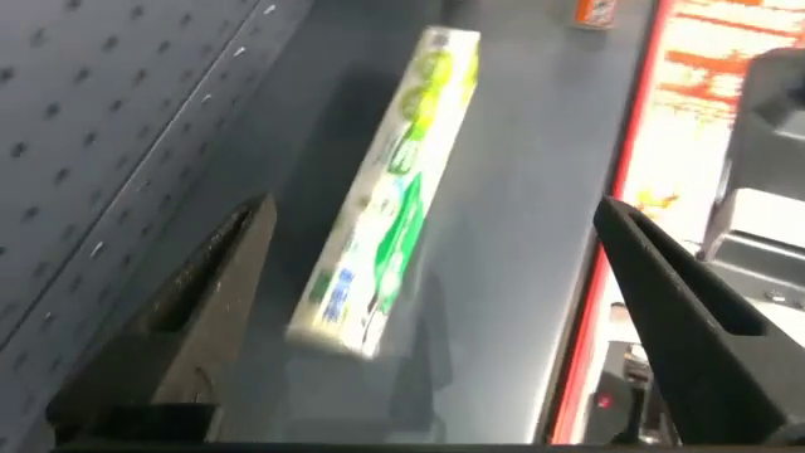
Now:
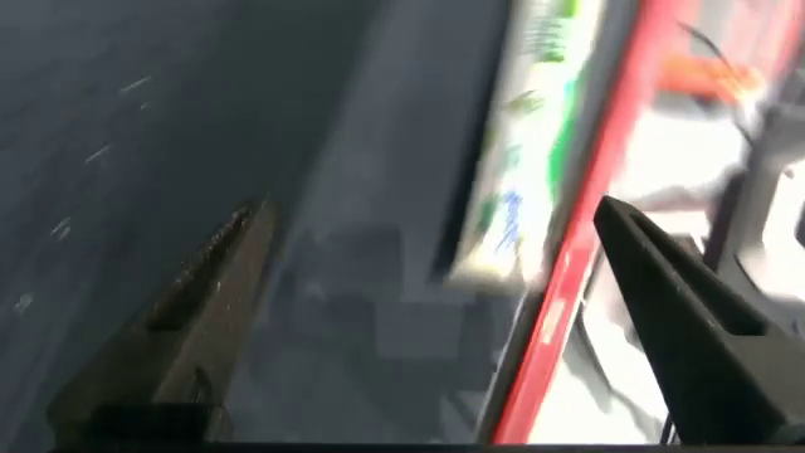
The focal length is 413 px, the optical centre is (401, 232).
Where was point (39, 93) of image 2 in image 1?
[39, 220]
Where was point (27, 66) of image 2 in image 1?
[35, 194]
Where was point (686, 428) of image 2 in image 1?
on the gripper
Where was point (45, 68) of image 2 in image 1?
[53, 195]
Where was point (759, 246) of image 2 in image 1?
hidden
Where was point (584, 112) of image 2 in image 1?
[574, 277]
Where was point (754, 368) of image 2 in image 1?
on the gripper
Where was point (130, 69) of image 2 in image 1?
[136, 193]
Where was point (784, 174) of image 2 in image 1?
hidden
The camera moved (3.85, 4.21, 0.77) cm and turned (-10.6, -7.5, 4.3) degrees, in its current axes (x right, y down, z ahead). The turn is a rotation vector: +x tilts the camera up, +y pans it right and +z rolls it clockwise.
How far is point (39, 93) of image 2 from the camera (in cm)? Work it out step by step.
Match in image 1: (39, 220)
Lens distortion: small
Without the rotation = (39, 220) rotated by (10.6, 7.5, -4.3) degrees = (118, 171)
Disparity in x = 118 - 39 = 79 px
Pixels from centre = 118 - 401 = -283 px
Depth = (focal length * move right - pixels from centre * move ahead) / disparity = (413 * 3.85 - (-283) * 0.77) / 79 = (1590.05 - (-217.91)) / 79 = 1807.96 / 79 = 22.9 cm
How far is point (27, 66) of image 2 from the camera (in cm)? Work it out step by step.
Match in image 1: (35, 194)
Lens distortion: small
Without the rotation = (35, 194) rotated by (10.6, 7.5, -4.3) degrees = (110, 147)
Disparity in x = 110 - 27 = 83 px
Pixels from centre = 110 - 401 = -291 px
Depth = (focal length * move right - pixels from centre * move ahead) / disparity = (413 * 3.85 - (-291) * 0.77) / 83 = (1590.05 - (-224.07)) / 83 = 1814.12 / 83 = 21.9 cm
